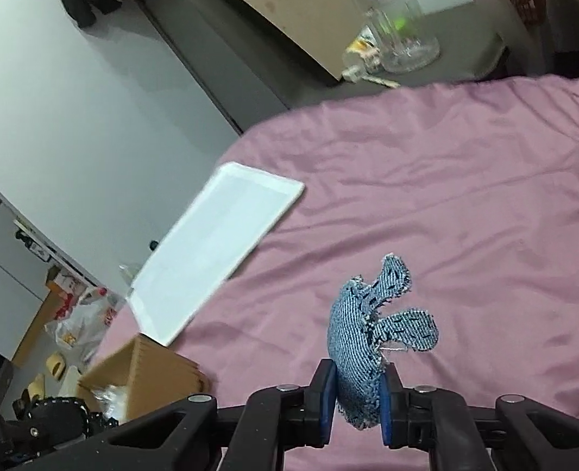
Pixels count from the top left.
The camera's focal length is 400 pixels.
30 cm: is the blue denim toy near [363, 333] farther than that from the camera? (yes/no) no
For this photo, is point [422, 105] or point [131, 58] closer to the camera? point [422, 105]
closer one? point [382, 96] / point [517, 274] point [517, 274]
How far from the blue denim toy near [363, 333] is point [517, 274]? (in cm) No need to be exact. 21 cm
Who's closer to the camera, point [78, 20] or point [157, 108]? point [78, 20]
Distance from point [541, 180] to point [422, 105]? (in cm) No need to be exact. 23 cm
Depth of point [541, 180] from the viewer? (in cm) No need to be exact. 31 cm
